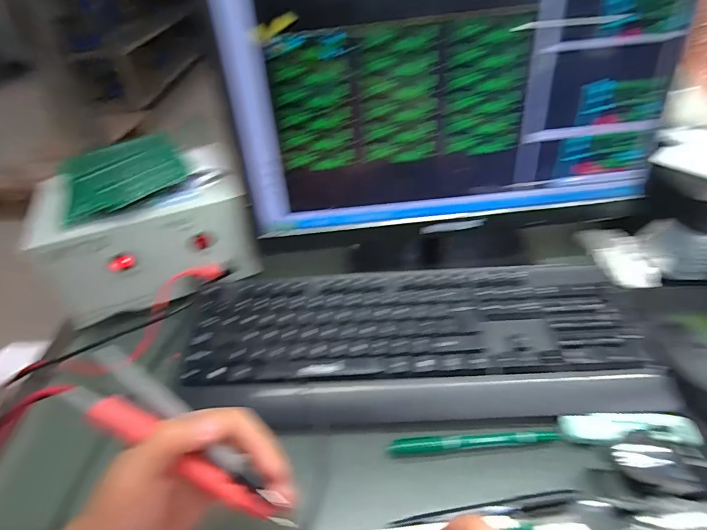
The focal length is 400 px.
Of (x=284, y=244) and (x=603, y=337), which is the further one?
(x=284, y=244)

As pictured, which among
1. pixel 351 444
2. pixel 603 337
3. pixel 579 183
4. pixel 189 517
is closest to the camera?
pixel 189 517

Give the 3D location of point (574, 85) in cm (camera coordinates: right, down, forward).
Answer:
(21.3, -17.3, 38.9)

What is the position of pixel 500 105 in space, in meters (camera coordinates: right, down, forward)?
(0.142, -0.155, 0.393)

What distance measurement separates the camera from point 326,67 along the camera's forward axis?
36.1 centimetres

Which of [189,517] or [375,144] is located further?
[375,144]

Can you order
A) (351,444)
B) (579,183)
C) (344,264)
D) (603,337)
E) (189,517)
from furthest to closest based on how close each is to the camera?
(344,264)
(579,183)
(603,337)
(351,444)
(189,517)

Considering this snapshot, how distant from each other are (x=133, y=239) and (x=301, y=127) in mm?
212

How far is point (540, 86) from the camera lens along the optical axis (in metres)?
0.39

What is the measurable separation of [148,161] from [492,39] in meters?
0.38

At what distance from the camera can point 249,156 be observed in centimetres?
40.0

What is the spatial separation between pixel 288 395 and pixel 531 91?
36.4 cm

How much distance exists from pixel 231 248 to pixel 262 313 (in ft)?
0.33

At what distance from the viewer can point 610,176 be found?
1.451 ft

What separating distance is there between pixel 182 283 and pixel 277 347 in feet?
0.49

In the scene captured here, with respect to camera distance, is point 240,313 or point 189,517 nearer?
point 189,517

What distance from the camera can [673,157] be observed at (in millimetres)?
442

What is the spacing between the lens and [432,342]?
14.91 inches

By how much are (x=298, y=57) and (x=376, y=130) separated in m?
0.10

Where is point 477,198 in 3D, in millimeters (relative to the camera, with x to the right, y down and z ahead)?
(139, -74, 452)

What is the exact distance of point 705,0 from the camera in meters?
0.42

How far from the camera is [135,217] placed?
0.42 metres

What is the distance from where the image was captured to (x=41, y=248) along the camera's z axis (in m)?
0.37
